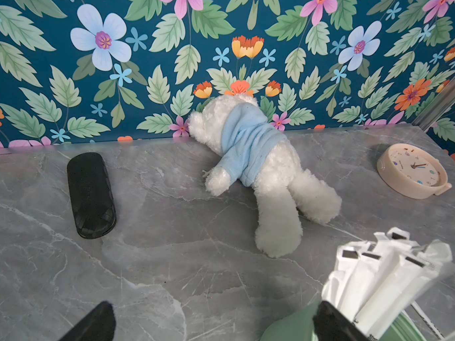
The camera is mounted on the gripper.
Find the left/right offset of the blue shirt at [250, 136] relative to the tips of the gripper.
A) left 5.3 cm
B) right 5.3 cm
B) right 5.3 cm
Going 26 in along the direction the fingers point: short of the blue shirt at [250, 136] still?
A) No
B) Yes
A) No
